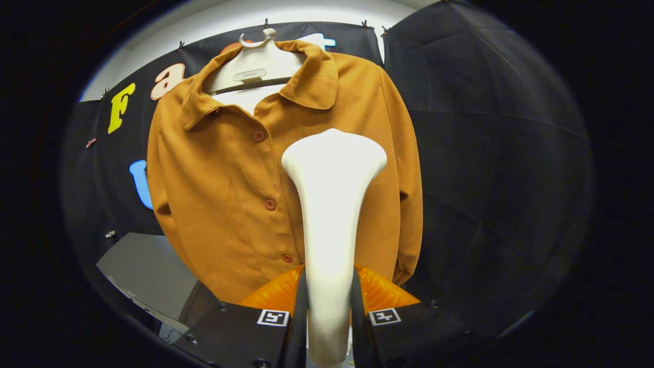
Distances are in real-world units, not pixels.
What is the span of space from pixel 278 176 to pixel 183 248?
0.235 meters

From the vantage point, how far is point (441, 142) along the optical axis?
60.0cm

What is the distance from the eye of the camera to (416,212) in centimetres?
26.6

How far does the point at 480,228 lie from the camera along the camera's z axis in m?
0.431

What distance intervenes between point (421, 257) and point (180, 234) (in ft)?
2.921

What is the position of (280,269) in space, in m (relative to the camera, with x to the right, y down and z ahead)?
(-0.075, 0.154, 0.256)

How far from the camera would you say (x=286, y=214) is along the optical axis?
0.239 m

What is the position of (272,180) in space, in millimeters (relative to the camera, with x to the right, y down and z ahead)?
(-70, -5, 228)

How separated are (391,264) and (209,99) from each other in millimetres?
399

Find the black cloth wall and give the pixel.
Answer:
[489, 145]

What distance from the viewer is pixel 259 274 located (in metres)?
0.259

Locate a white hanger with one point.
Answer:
[258,61]

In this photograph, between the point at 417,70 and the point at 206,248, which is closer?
the point at 206,248

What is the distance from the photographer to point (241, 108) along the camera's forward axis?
7.60 inches

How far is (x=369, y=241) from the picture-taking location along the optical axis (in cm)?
25.4

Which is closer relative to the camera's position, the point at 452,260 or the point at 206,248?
the point at 206,248

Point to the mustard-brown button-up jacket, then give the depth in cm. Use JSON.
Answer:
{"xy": [225, 191], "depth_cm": 22.9}

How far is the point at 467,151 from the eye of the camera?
0.490 m

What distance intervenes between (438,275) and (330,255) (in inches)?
30.70

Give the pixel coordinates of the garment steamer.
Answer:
(331,212)

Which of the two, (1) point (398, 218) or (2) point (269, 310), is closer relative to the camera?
(2) point (269, 310)
